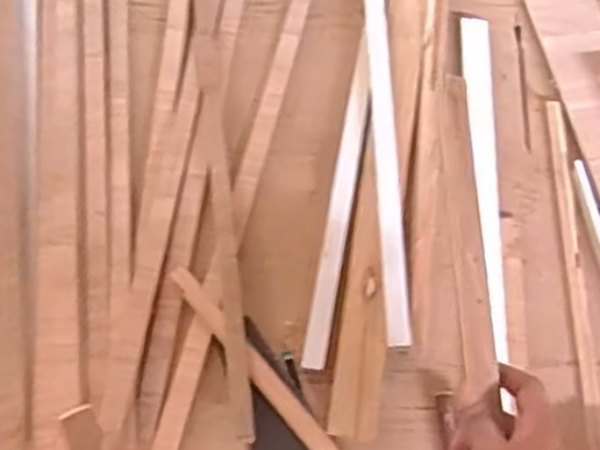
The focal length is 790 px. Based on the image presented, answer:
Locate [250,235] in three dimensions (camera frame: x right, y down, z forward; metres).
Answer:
(-0.047, 0.010, 0.786)

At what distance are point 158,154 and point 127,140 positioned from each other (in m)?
0.039

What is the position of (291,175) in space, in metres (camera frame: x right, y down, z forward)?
(-0.008, -0.052, 0.820)

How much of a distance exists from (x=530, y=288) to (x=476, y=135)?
16.6cm

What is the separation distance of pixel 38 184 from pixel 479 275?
1.504 feet

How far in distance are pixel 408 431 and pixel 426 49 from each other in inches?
15.82

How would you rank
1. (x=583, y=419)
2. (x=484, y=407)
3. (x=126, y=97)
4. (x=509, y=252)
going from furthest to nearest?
(x=126, y=97) > (x=509, y=252) > (x=583, y=419) > (x=484, y=407)

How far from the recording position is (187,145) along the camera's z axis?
82.0 cm

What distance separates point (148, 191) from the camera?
2.635 feet

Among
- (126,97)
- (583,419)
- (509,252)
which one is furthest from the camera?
(126,97)

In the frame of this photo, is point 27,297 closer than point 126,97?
Yes

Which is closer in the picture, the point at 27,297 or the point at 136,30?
the point at 27,297

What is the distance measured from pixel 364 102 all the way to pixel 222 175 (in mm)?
165

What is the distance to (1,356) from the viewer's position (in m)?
0.729

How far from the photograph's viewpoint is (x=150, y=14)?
2.973 ft

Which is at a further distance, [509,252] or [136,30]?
[136,30]

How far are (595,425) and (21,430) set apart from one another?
50.6 centimetres

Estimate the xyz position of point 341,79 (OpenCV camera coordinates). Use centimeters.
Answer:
(4.7, -16.1, 86.9)

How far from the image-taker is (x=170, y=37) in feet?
2.872

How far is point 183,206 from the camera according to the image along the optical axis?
796 millimetres

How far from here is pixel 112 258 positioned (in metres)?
0.770

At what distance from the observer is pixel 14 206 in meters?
0.795

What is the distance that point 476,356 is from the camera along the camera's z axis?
0.575 metres
